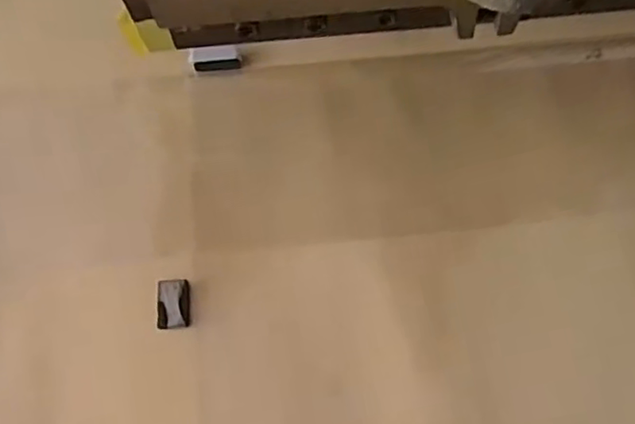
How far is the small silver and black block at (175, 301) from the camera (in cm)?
28.0
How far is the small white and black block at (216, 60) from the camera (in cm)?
32.5
